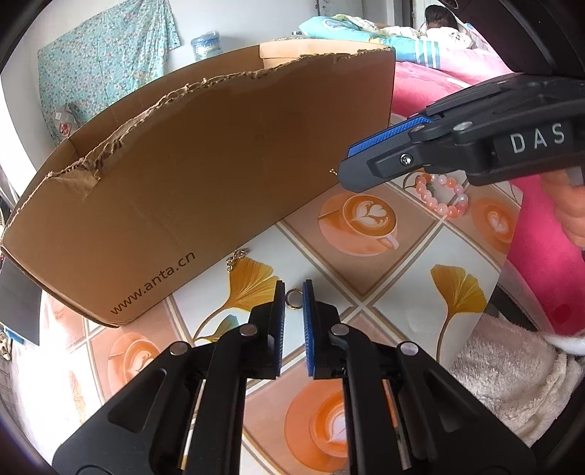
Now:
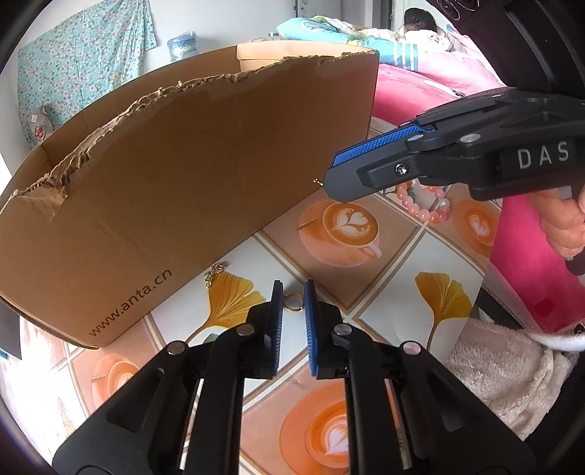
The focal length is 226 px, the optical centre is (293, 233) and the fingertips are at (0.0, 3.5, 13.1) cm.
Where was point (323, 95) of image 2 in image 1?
[341, 91]
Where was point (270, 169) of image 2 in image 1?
[291, 160]
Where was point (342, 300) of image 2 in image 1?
[357, 287]
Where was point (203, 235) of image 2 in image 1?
[227, 221]
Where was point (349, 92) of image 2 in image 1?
[367, 88]
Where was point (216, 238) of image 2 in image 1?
[239, 224]
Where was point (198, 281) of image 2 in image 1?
[220, 265]
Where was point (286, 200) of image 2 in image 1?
[308, 191]
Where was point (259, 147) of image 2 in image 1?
[280, 139]
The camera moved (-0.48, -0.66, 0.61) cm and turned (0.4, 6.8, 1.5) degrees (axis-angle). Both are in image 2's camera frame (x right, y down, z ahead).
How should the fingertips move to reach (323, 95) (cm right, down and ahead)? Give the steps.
In image 1: (341, 91)
Lens distortion: too large to triangulate
Depth ≈ 12.2 cm
Right of the camera ≈ 1.9 cm
Down from the camera ≈ -8.7 cm
From the fingertips = (right, down, depth) - fingertips = (1.9, -8.7, 12.2) - (0.0, 3.5, 13.1) = (1.9, -12.2, -0.9) cm
Between the fingers? no
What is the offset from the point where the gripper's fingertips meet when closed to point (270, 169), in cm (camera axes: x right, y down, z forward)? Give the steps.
In image 1: (291, 160)
Lens distortion: small
Without the rotation = (291, 160) rotated by (-0.4, -6.8, -1.5) degrees = (262, 162)
Disparity in x = 262 - 270 = -8 px, too small to triangulate
Depth ≈ 13.3 cm
Right of the camera ≈ -1.5 cm
Down from the camera ≈ -3.9 cm
From the fingertips = (right, down, depth) - fingertips = (-1.5, -3.9, 13.3) - (0.0, 3.5, 13.1) = (-1.5, -7.4, 0.2) cm
Between the fingers? no
